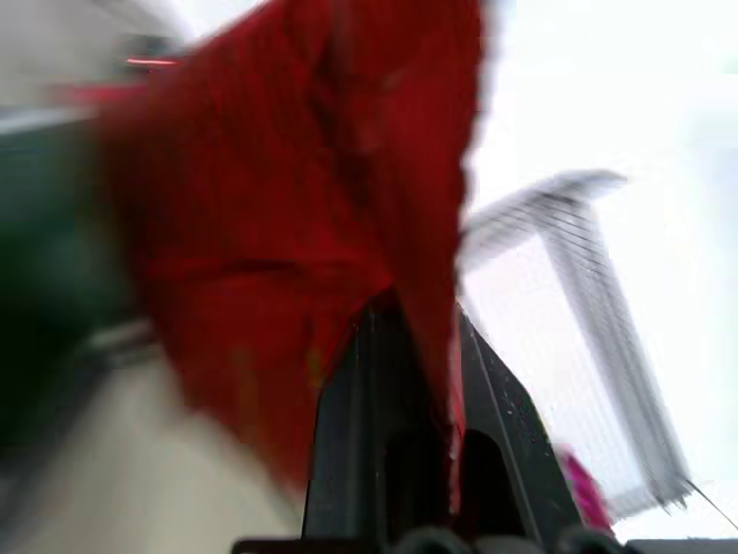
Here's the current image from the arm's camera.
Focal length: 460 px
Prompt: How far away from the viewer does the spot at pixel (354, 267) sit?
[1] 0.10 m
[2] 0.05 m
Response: [1]

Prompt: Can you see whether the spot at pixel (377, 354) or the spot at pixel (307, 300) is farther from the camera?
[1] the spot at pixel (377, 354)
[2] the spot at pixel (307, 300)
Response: [2]

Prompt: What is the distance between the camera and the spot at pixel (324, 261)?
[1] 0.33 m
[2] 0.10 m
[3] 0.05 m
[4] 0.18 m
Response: [2]

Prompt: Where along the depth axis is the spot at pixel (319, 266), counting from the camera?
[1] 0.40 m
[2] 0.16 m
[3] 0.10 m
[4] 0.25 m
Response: [3]

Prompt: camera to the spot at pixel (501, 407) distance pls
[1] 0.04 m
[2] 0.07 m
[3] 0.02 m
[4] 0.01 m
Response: [2]

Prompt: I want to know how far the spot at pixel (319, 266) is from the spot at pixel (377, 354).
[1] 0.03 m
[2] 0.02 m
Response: [1]

